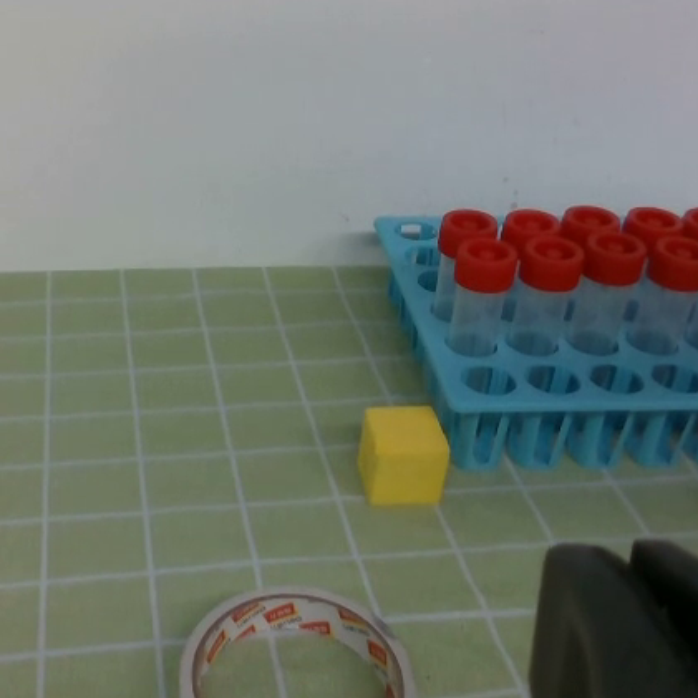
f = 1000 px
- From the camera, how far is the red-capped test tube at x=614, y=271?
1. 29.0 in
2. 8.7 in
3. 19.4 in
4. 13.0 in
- 3. 19.4 in
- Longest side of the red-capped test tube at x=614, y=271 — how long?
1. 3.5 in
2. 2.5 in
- 2. 2.5 in
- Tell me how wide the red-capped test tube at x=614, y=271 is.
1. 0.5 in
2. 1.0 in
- 2. 1.0 in
